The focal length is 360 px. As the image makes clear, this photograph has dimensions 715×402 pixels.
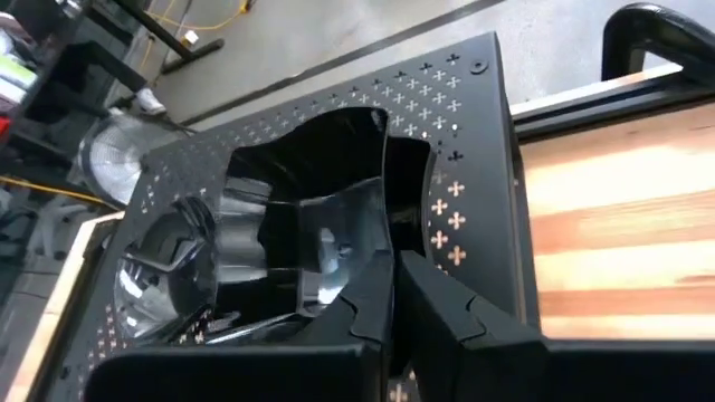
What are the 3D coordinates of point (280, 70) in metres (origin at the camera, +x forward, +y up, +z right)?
(2.133, 0.791, -0.513)

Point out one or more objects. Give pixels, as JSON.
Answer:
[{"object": "mini shaped plate", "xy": [324, 251]}]

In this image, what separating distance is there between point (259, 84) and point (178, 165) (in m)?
2.079

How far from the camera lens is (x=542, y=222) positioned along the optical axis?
0.888 feet

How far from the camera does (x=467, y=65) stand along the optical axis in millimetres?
192

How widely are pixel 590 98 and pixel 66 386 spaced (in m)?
0.432

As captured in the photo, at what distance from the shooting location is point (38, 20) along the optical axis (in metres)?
2.009

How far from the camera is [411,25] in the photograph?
1.712m

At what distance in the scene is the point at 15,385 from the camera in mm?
533

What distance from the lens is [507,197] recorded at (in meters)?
0.154

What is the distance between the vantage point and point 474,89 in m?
0.183

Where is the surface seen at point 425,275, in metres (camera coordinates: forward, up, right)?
(0.086, -0.017, 0.014)

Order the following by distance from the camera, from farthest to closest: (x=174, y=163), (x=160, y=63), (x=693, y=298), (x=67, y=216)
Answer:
(x=160, y=63), (x=67, y=216), (x=174, y=163), (x=693, y=298)

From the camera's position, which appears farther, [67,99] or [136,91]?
[136,91]

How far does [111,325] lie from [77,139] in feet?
11.288

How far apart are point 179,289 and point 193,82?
2881mm

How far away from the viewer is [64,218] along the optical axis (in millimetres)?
2582

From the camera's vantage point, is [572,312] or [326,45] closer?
[572,312]
